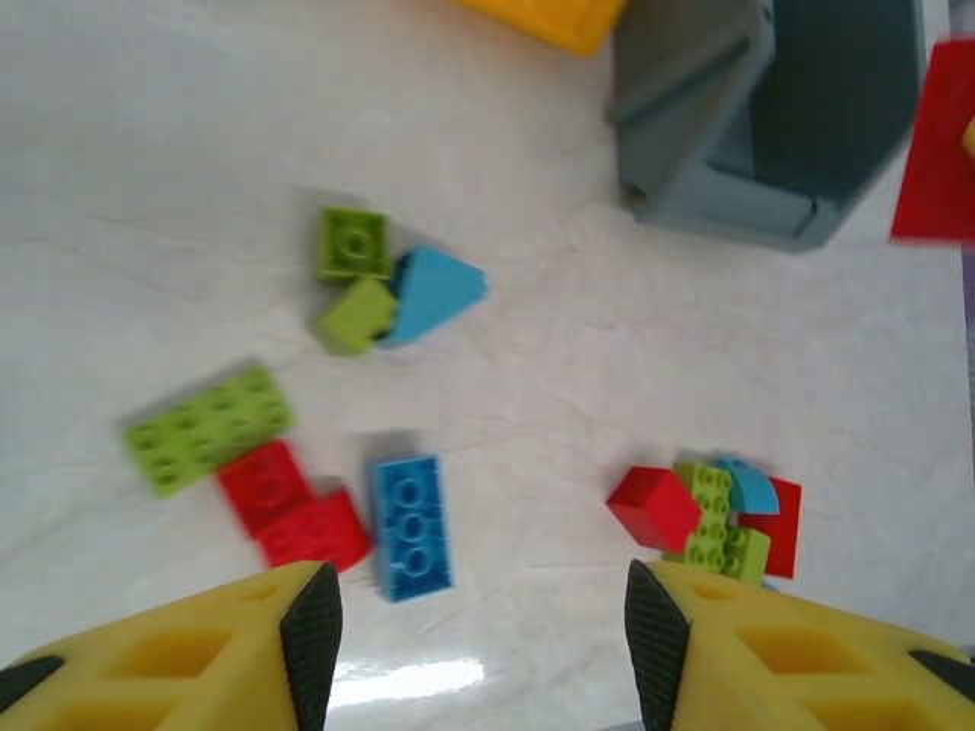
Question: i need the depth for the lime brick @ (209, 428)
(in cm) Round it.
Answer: Roughly 25 centimetres

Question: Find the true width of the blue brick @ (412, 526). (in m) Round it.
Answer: Roughly 0.03 metres

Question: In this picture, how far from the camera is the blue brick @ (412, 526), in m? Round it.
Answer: Roughly 0.28 metres

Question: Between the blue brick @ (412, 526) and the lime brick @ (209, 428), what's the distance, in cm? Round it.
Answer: Roughly 10 centimetres

